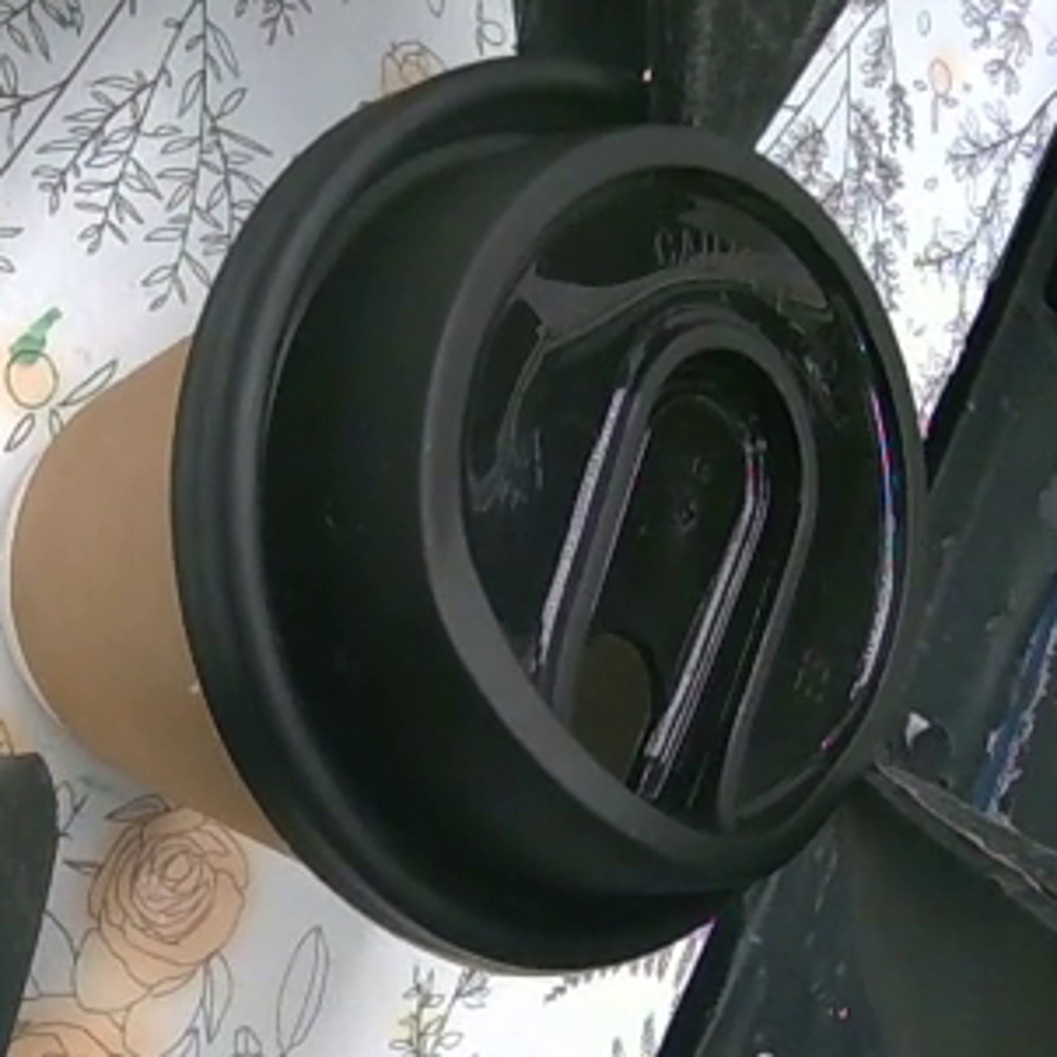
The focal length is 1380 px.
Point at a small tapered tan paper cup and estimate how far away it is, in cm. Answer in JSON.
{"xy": [92, 614], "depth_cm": 16.7}
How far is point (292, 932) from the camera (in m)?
0.230
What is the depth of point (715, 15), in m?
0.125
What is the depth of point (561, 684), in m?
0.113
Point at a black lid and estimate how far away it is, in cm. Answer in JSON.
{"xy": [544, 432], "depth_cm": 11.6}
